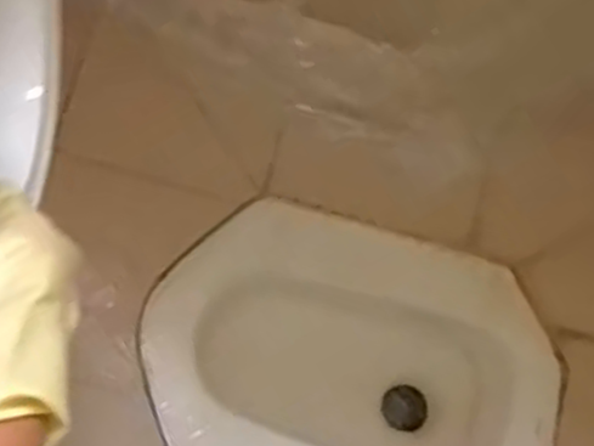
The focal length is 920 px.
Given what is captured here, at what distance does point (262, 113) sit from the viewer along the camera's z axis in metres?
1.342

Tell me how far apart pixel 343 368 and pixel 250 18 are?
2.421 ft

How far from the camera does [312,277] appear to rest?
4.244 ft

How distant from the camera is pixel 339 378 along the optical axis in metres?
1.388

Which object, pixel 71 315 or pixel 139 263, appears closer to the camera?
pixel 71 315

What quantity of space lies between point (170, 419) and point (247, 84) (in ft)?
1.573

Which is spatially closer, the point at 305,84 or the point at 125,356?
the point at 305,84

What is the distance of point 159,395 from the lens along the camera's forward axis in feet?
4.041

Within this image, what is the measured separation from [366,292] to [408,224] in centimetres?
13.8

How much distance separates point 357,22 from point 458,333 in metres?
0.600

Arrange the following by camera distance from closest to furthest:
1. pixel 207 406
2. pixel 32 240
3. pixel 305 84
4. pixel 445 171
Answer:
pixel 32 240, pixel 305 84, pixel 207 406, pixel 445 171

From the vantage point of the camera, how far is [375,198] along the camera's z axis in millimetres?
1382

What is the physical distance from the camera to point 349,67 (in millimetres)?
801

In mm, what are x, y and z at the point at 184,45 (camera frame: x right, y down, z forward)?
(-156, -244, 1266)

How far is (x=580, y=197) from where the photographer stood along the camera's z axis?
1.343 m

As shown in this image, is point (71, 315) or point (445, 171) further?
point (445, 171)

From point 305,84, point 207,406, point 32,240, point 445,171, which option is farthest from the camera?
point 445,171

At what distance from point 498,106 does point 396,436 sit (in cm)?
70.0

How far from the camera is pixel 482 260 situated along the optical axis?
1.327 meters

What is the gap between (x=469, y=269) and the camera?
1303mm

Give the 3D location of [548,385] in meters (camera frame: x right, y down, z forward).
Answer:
(0.325, 0.213, 1.255)

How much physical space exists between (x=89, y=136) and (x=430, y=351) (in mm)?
579

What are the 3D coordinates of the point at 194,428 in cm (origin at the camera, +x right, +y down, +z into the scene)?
(-13.6, 27.5, 122.2)
